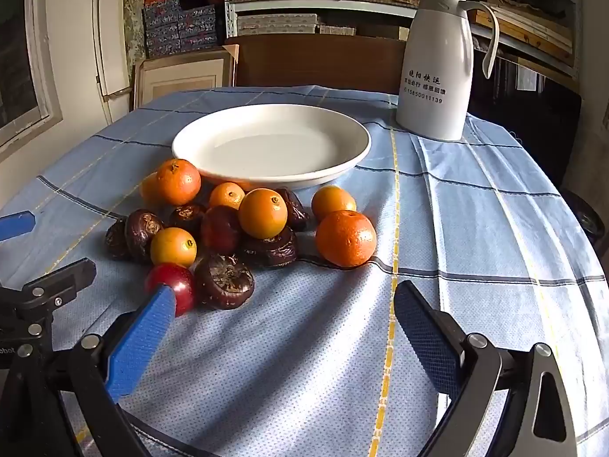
[INFO] the big mandarin @ 346,238 est. width: 5 centimetres.
[INFO] the big mandarin @ 346,238 camera distance: 19 centimetres.
[INFO] deeper of the blue checked cloth @ 271,388 and the white plate @ 256,145: The white plate.
